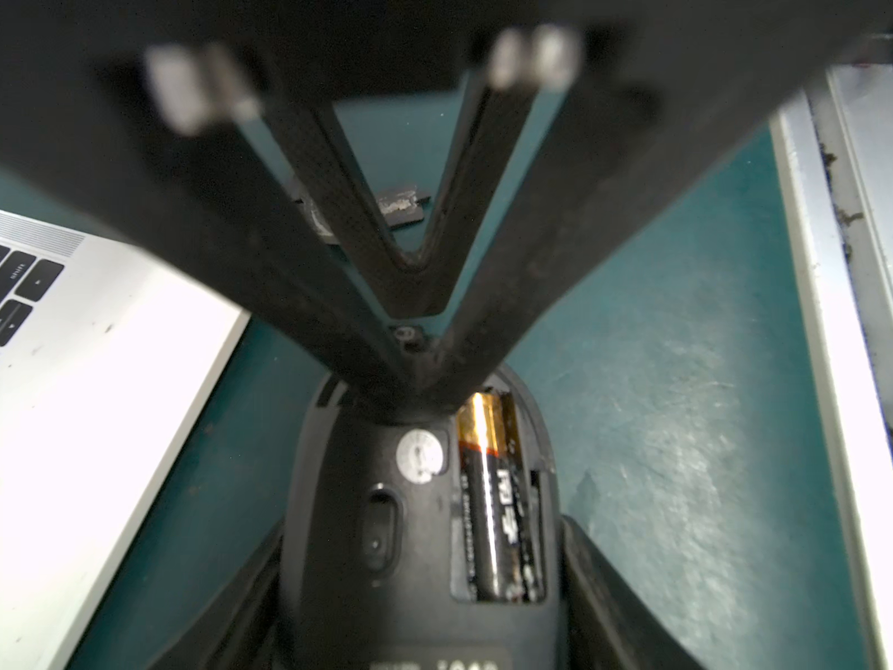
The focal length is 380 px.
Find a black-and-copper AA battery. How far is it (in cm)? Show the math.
Pixel: (489, 496)
Edges: (462, 499), (516, 495)
Size in the image = √((516 - 462)² + (499 - 495)²) = 54 px
Actual size ≈ 1.1 cm
Distance = focal length · actual size / size in the image = 380 · 1.1 / 54 = 7.7 cm
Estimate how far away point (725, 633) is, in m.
0.084
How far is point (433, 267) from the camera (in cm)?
8.8
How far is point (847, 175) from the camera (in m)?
0.126
